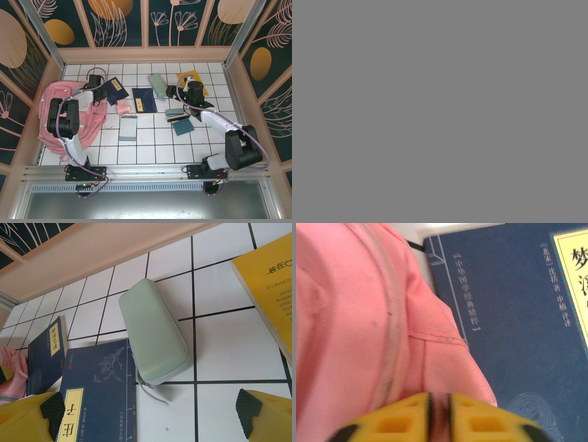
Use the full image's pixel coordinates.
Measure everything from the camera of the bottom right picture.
Going straight from the spot at (x=339, y=398) to the navy book at (x=521, y=321) covers 0.107 m.
From where the picture was taken, the navy book at (x=521, y=321) is about 0.129 m away.
The depth of the spot at (x=507, y=225) minus the depth of the spot at (x=458, y=432) comes out to 0.070 m.
The actual distance between the spot at (x=473, y=321) and the spot at (x=458, y=432) is close to 0.073 m.
The distance between the lens and the spot at (x=339, y=398) is 0.077 m.
Measured in 3D, the distance from the spot at (x=507, y=225) to the spot at (x=548, y=257) is 0.035 m.
